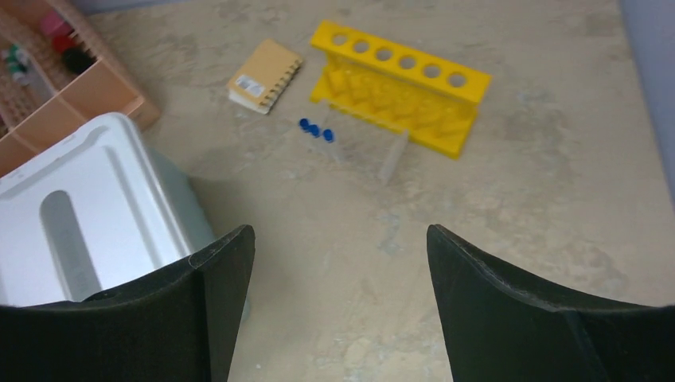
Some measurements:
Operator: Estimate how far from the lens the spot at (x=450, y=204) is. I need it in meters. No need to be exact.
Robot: Somewhere near 0.46m.
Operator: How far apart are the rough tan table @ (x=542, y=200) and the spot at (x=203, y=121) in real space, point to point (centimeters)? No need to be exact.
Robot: Straight line: 51cm.
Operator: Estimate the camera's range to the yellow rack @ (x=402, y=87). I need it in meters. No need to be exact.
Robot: The depth is 0.46m.
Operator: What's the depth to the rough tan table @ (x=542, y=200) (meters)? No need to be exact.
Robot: Maybe 0.44m.
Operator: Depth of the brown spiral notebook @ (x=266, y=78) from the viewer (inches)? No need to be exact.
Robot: Maybe 21in.
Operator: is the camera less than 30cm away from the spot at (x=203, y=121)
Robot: no
